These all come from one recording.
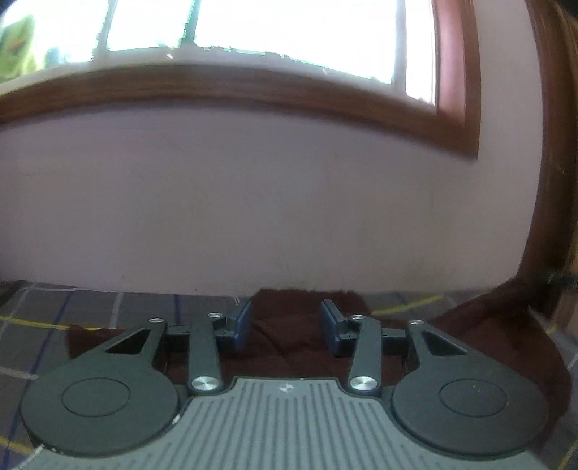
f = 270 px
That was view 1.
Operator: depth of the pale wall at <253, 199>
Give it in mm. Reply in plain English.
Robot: Looking through the camera, the pale wall at <253, 199> is about 423 millimeters away.
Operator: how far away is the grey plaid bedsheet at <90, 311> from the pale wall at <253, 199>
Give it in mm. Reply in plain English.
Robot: In the real scene, the pale wall at <253, 199> and the grey plaid bedsheet at <90, 311> are separated by 331 millimeters, point to point.
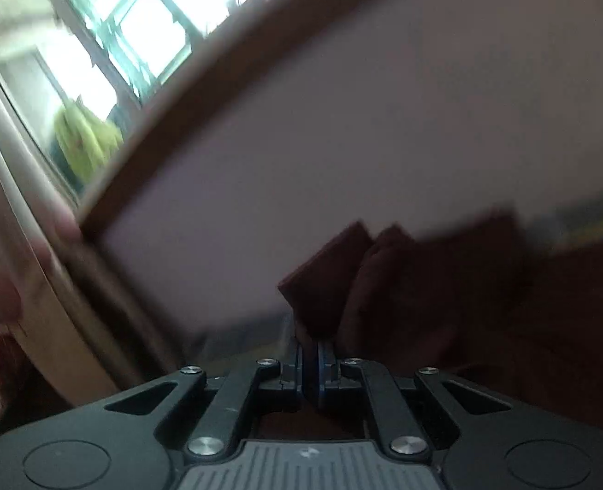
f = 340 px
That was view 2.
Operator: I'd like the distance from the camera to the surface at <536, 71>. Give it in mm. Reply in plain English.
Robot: The estimated depth of the surface at <536, 71> from the camera is 277 millimeters.
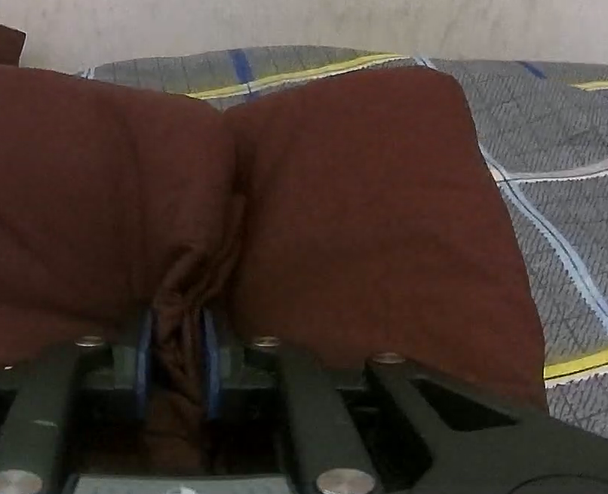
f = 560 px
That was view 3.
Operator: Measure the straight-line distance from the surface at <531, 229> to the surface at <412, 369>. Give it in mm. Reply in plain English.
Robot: The distance of the surface at <531, 229> from the surface at <412, 369> is about 156 millimeters.
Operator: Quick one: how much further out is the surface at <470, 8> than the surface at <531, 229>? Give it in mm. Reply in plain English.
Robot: The surface at <470, 8> is more remote from the camera than the surface at <531, 229> by 182 millimeters.
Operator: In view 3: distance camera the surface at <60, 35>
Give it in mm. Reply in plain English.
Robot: The range from the camera to the surface at <60, 35> is 379 millimeters.
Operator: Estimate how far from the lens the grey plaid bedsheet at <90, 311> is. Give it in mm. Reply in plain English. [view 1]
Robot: The camera is separated from the grey plaid bedsheet at <90, 311> by 335 millimeters.
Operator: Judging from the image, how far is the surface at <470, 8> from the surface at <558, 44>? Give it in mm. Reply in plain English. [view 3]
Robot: The surface at <470, 8> and the surface at <558, 44> are 95 millimeters apart.
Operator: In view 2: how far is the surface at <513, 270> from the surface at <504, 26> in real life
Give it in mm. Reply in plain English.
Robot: Straight-line distance, the surface at <504, 26> to the surface at <513, 270>: 258 millimeters.
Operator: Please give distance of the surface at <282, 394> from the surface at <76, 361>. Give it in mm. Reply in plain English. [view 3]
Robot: The distance of the surface at <282, 394> from the surface at <76, 361> is about 34 millimeters.
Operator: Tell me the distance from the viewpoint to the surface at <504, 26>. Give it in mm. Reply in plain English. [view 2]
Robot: From the look of it, the surface at <504, 26> is 266 millimeters from the camera.
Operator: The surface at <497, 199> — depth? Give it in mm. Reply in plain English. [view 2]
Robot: The surface at <497, 199> sits 377 millimeters from the camera.
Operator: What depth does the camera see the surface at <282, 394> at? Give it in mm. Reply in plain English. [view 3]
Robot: The camera sees the surface at <282, 394> at a depth of 82 millimeters.
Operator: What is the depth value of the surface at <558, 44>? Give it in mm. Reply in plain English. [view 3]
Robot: Looking through the camera, the surface at <558, 44> is about 433 millimeters away.
